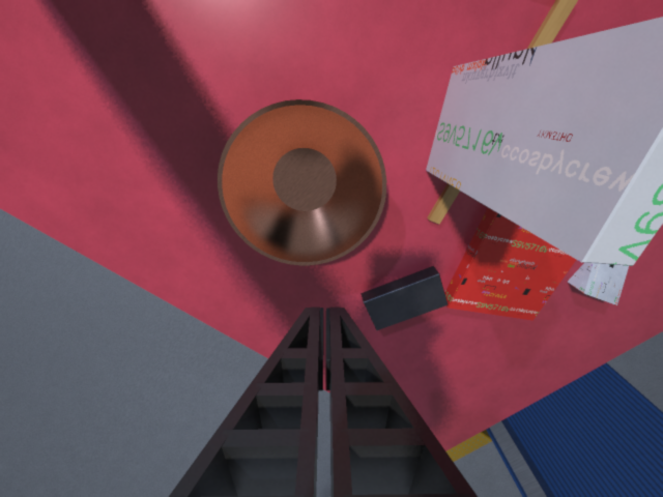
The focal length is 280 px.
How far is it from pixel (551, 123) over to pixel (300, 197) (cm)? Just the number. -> 19.4
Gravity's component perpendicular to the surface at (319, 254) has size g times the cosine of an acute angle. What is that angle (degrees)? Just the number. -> 59
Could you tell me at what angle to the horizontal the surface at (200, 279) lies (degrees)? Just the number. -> 0
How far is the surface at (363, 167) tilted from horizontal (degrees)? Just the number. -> 50
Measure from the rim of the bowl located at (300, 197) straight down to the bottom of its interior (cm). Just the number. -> 4.2
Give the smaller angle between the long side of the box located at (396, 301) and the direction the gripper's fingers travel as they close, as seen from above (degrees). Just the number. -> 24
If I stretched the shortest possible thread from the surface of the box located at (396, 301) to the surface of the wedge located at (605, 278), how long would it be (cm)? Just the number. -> 16.0
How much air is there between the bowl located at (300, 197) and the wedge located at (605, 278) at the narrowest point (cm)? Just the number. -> 28.3
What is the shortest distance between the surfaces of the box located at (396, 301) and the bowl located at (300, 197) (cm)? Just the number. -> 8.8
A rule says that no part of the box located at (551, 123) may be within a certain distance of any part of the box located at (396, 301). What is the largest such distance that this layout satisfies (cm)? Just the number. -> 10.7
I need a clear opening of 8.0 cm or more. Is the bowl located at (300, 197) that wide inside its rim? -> Yes
